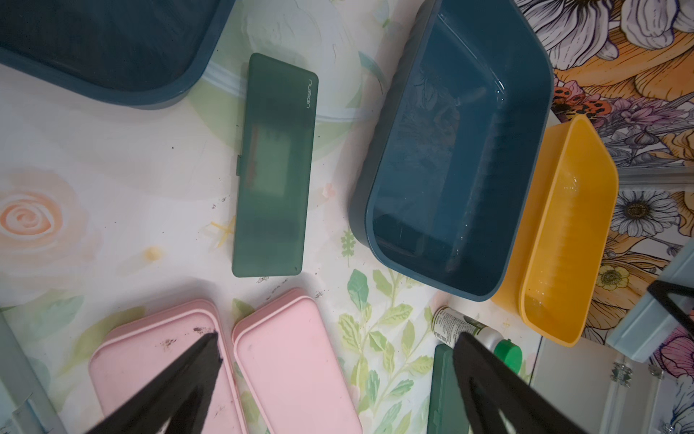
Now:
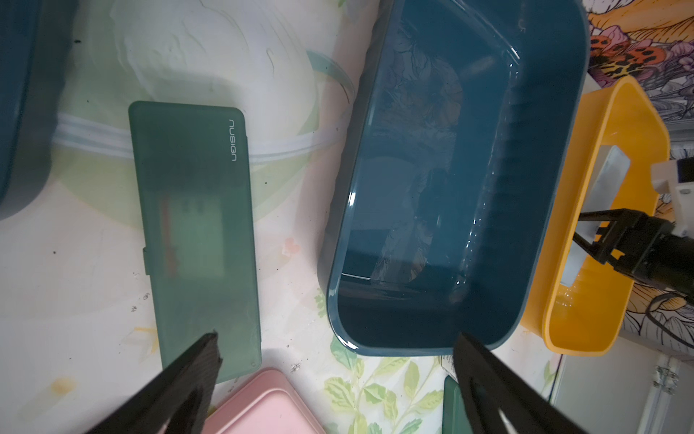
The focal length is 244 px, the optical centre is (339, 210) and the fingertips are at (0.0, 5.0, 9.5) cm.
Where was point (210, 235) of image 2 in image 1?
[280, 161]
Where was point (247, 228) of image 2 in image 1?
[307, 162]
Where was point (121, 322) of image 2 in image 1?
[203, 214]
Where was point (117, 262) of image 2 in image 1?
[210, 168]
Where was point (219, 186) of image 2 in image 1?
[294, 125]
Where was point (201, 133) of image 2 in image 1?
[290, 84]
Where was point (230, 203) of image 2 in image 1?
[297, 140]
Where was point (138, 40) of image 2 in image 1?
[255, 19]
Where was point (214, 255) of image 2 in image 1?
[280, 176]
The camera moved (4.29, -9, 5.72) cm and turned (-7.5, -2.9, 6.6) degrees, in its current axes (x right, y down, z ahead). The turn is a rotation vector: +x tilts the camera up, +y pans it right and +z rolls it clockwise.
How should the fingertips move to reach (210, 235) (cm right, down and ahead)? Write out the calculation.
Same point in image 1: (280, 161)
Lens distortion: small
With the camera's turn undone = (280, 161) rotated by (7.5, 2.9, -6.6) degrees = (284, 134)
Disparity in y = 134 − 235 = -101 px
Pixels from centre = 134 − 210 = -76 px
Depth = (focal length × move down − pixels from centre × move ahead) / disparity = (244 × (-9) − (-76) × 5.72) / (-101) = (-2196 − (-434.72)) / (-101) = -1761.28 / (-101) = 17.4 cm
Right of the camera = (x − centre x) × depth / focal length = (210 − 339) × 17.4 / 244 = -9.2 cm
Down from the camera = (y − centre y) × depth / focal length = (235 − 210) × 17.4 / 244 = 1.8 cm
From the fingertips = (right, down, depth) − fingertips = (-9.2, 1.8, 17.4) − (0.0, 5.0, 9.5) = (-9.2, -3.2, 7.9) cm
Between the fingers? no
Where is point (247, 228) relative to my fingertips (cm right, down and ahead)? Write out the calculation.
Same point in image 1: (307, 162)
Lens distortion: small
With the camera's turn undone = (307, 162) rotated by (7.5, 2.9, -6.6) degrees = (311, 132)
Disparity in y = 132 − 228 = -96 px
Pixels from centre = 132 − 210 = -78 px
Depth = (focal length × move down − pixels from centre × move ahead) / disparity = (244 × (-9) − (-78) × 5.72) / (-96) = (-2196 − (-446.16)) / (-96) = -1749.84 / (-96) = 18.2 cm
Right of the camera = (x − centre x) × depth / focal length = (247 − 339) × 18.2 / 244 = -6.9 cm
Down from the camera = (y − centre y) × depth / focal length = (228 − 210) × 18.2 / 244 = 1.3 cm
From the fingertips = (right, down, depth) − fingertips = (-6.9, 1.3, 18.2) − (0.0, 5.0, 9.5) = (-6.9, -3.7, 8.7) cm
Between the fingers? no
